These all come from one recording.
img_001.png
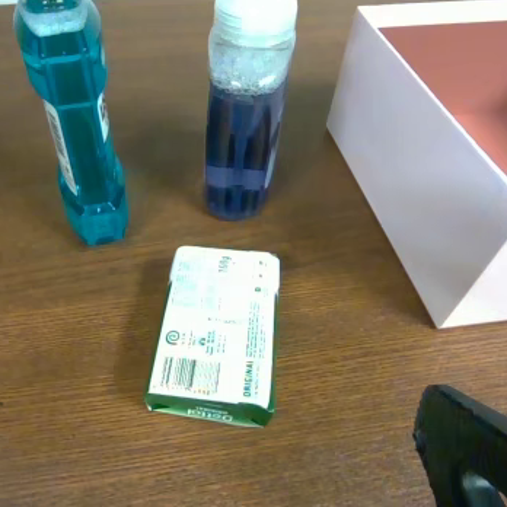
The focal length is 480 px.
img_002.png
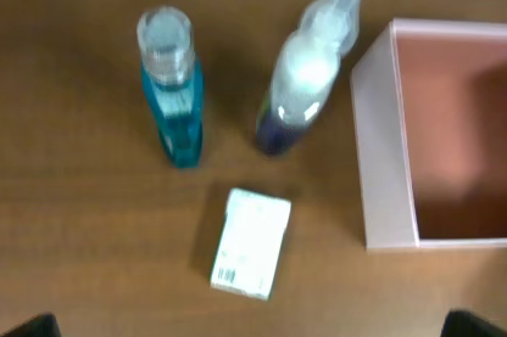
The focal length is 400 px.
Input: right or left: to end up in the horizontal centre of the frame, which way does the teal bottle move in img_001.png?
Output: right
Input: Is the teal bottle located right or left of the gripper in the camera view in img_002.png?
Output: left
